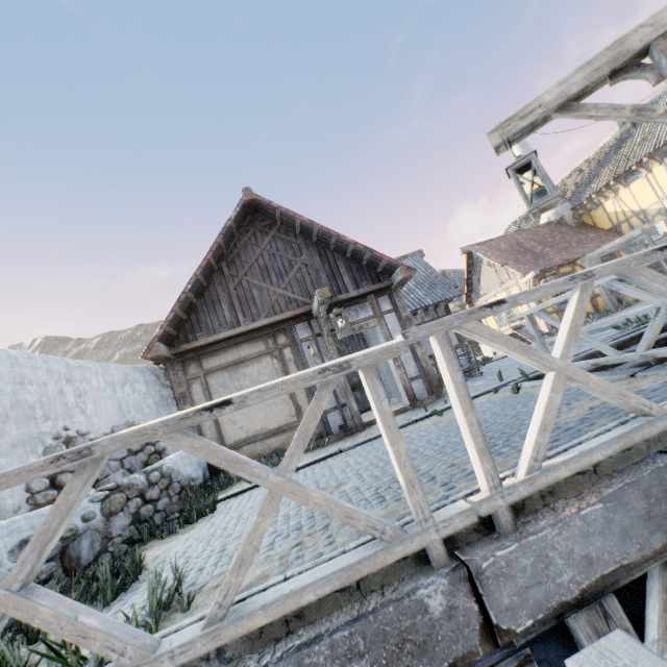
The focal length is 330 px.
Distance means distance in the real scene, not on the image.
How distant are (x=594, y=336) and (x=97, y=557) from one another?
37.7ft

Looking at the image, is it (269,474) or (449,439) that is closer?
(269,474)

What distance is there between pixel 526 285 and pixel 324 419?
12605mm

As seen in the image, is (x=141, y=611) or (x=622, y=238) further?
(x=622, y=238)

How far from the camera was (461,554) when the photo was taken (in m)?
1.72

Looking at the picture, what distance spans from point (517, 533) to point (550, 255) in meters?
17.7

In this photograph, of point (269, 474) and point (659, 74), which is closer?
point (269, 474)

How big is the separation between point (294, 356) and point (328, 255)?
2632mm

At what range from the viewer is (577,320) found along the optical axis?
2.07 m

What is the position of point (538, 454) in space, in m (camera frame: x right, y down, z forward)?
(1.14, 0.68, 1.86)

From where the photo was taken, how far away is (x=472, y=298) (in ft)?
64.0

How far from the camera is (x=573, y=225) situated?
1825cm

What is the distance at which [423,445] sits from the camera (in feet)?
13.8

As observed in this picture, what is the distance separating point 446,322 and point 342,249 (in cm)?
649

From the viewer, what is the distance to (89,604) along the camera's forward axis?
2977 millimetres

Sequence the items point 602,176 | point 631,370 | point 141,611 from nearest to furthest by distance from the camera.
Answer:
point 141,611 → point 631,370 → point 602,176

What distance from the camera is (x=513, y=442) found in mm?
3104

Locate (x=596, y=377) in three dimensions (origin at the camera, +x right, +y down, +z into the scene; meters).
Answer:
(1.57, 0.26, 1.99)

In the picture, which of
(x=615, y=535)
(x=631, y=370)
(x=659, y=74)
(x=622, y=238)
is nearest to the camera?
(x=615, y=535)

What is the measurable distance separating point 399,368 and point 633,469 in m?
6.13

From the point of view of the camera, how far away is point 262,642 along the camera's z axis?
1581 mm

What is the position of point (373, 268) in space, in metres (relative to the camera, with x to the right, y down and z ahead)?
(1.00, -1.62, 8.28)

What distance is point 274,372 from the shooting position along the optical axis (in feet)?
25.4
